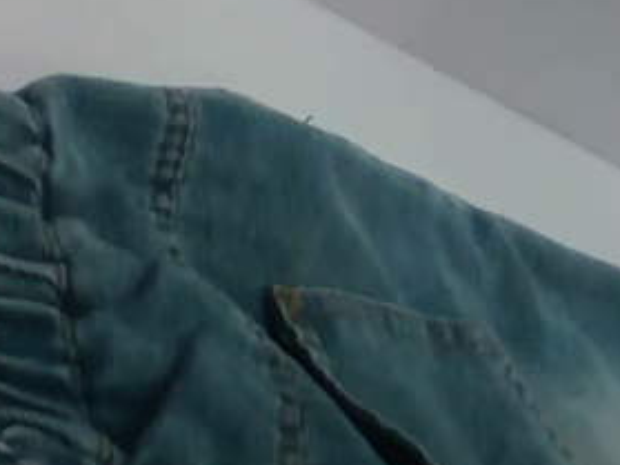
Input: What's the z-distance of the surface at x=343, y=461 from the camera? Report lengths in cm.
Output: about 31.6 cm
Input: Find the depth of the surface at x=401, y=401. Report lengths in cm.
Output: about 38.5 cm
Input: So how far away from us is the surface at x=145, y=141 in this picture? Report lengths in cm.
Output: about 33.2 cm
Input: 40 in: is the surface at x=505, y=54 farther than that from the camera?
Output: no
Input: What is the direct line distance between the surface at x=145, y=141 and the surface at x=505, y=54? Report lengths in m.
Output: about 0.284 m
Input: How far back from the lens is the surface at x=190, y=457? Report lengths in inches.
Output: about 10.4 in
